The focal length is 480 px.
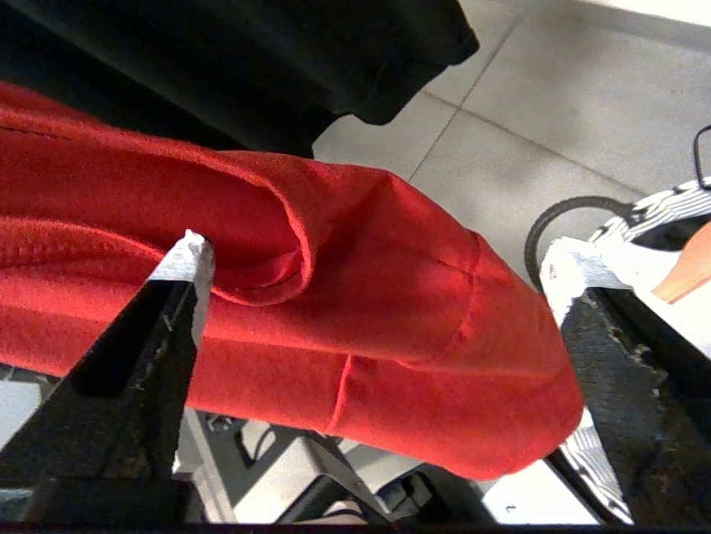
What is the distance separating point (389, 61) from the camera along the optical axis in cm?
45.9

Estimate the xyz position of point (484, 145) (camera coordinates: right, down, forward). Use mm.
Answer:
(278, -262, 1036)

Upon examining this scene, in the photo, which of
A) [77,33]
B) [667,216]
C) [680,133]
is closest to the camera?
[77,33]

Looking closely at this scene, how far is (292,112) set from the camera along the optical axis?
48.0 centimetres

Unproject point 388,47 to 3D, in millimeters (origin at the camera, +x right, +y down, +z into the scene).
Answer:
(31, -207, 449)

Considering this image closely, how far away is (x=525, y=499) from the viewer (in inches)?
23.44

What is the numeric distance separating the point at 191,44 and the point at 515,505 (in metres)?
0.627

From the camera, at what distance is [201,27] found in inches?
15.41

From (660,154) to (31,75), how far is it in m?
0.874

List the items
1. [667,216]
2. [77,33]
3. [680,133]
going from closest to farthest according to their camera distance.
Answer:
[77,33] < [667,216] < [680,133]

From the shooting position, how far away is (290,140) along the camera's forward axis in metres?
0.483

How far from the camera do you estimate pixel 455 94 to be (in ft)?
3.687

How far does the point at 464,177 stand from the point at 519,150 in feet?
0.425

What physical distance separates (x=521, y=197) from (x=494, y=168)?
9.5 centimetres

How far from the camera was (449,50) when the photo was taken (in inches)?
18.65

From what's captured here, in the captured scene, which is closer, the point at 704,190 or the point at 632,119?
the point at 704,190

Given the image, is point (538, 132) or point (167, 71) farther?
point (538, 132)

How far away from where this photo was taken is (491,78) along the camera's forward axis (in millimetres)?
1063

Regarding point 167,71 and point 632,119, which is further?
point 632,119

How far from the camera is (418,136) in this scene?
1172 mm

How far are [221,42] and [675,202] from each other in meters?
0.464

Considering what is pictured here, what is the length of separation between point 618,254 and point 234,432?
19.89 inches

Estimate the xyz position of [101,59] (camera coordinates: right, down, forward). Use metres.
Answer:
(-0.203, -0.165, 0.371)
